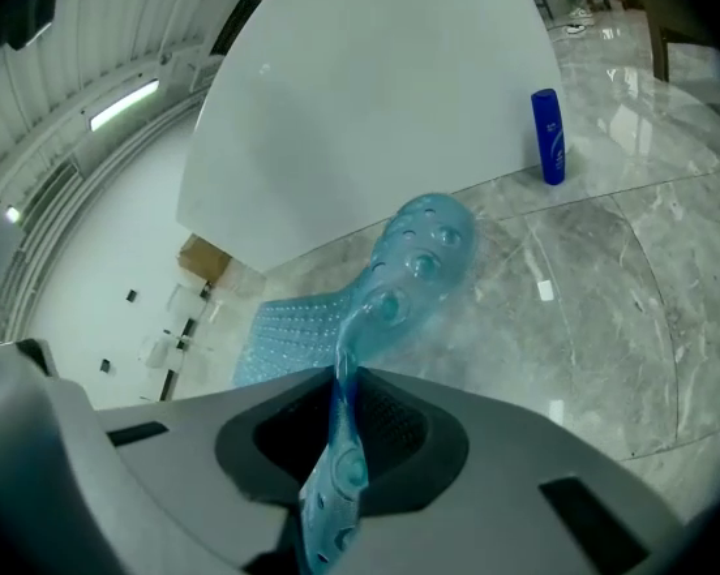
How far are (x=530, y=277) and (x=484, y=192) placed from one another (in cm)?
22.6

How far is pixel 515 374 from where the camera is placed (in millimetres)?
218

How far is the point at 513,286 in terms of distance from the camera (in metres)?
0.266

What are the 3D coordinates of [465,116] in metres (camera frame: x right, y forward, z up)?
(0.202, 0.268, 0.313)

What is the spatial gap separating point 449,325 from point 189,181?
0.877 meters

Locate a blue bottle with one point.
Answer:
(548, 138)

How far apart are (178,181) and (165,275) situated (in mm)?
1682

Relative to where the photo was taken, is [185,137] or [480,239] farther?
[185,137]

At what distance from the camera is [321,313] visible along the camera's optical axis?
1.748ft

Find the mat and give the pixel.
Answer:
(415, 258)

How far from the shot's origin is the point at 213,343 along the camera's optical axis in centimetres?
119.9

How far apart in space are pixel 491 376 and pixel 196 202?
101.1 centimetres

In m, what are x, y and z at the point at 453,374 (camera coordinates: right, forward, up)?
(0.141, 0.274, -0.133)

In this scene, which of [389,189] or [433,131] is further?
[389,189]

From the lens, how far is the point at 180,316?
243.1 cm

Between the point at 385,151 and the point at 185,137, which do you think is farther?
the point at 185,137

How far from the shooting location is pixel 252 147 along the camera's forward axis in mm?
386

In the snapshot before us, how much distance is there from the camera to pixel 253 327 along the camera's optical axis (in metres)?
0.778

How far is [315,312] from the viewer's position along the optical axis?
554mm
